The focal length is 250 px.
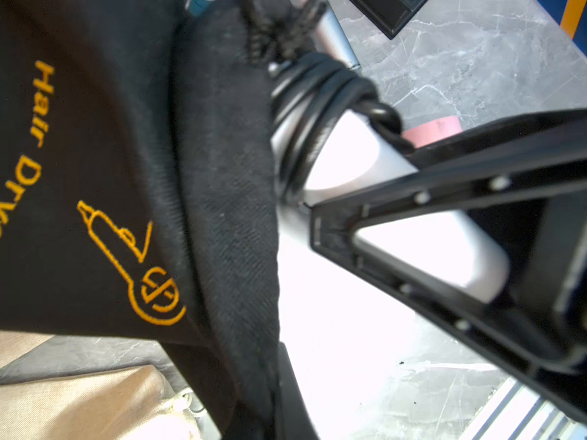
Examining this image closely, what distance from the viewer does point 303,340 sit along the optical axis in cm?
26.4

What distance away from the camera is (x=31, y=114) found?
9.8 cm

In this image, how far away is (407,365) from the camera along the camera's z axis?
0.283 metres

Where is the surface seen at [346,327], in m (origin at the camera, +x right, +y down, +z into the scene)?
(0.056, 0.108, 0.274)

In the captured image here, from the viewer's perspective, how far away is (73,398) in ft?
0.688

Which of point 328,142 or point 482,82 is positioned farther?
point 482,82

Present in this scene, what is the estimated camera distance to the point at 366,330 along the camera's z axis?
0.912 ft

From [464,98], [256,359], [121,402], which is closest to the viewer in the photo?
[256,359]

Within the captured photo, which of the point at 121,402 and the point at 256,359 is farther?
the point at 121,402

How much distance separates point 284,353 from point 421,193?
0.065m

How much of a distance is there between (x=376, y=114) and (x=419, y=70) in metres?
0.305

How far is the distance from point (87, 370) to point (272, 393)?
26.2 centimetres

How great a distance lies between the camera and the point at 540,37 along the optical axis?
1.179 feet

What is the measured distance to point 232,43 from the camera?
59mm

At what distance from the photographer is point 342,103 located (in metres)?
0.078

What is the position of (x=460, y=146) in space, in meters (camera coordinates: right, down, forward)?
(0.065, -0.027, 0.103)

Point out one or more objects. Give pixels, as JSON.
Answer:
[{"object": "black cloth bag", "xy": [79, 153]}]

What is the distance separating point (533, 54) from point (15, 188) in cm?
54.6
